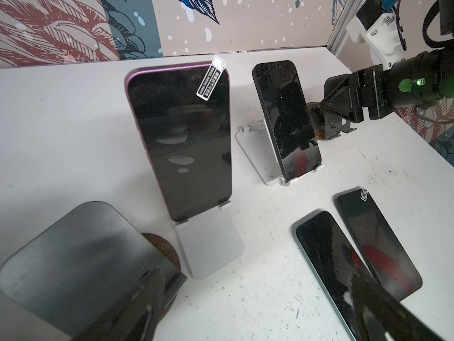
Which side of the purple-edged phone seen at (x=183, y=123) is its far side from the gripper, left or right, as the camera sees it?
left

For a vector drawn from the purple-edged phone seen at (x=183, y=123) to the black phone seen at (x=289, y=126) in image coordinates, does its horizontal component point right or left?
right

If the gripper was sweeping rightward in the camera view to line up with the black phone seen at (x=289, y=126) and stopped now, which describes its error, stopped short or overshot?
stopped short

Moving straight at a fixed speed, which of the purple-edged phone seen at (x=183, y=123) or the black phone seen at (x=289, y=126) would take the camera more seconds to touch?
the black phone

